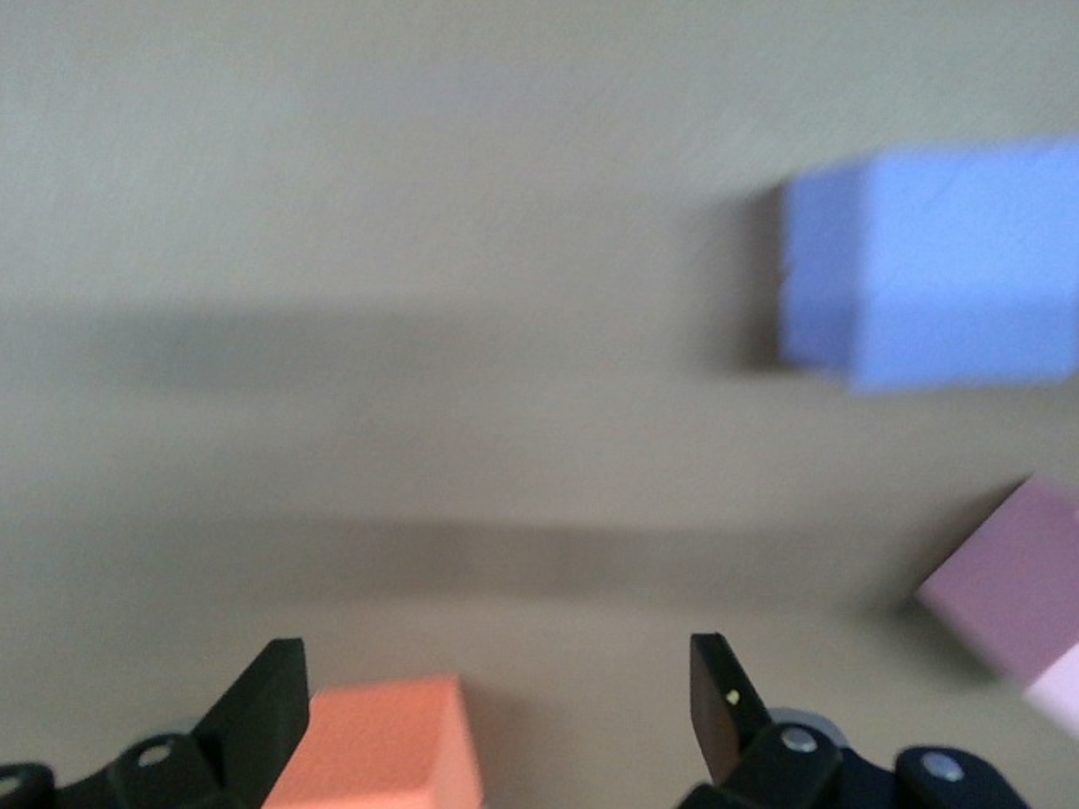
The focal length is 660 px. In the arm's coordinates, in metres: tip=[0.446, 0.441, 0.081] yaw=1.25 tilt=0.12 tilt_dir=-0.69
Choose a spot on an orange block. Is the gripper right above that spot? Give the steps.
Orange block: pixel (388, 745)
Spot straight below the gripper: (522, 515)
Offset right in the image ~ -0.046 m
Offset up in the image ~ -0.072 m
Image right, in the arm's axes = (cos(yaw), sin(yaw)) = (cos(1.25), sin(1.25)) = (0.315, 0.949)
Image up, in the arm's axes = (-sin(yaw), cos(yaw)) = (-0.949, 0.315)
Move = offset right * image right + offset up * image up = -0.046 * (0.315, 0.949) + (-0.072) * (-0.949, 0.315) = (0.054, -0.066) m
Target = tip + move = (0.446, 0.441) + (0.054, -0.066) = (0.500, 0.375) m
Length of the move = sqrt(0.054**2 + (-0.066)**2) = 0.085 m
Lined up (within 0.02 m)? 0.085 >= 0.02, so no
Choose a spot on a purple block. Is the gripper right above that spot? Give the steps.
Purple block: pixel (1005, 590)
Spot straight below the gripper: (522, 515)
Offset right in the image ~ 0.163 m
Offset up in the image ~ -0.015 m
Image right, in the arm's axes = (cos(yaw), sin(yaw)) = (cos(1.25), sin(1.25)) = (0.315, 0.949)
Image up, in the arm's axes = (-sin(yaw), cos(yaw)) = (-0.949, 0.315)
Move = offset right * image right + offset up * image up = 0.163 * (0.315, 0.949) + (-0.015) * (-0.949, 0.315) = (0.066, 0.150) m
Target = tip + move = (0.446, 0.441) + (0.066, 0.150) = (0.512, 0.591) m
Length of the move = sqrt(0.066**2 + 0.150**2) = 0.164 m
Lined up (within 0.02 m)? 0.164 >= 0.02, so no
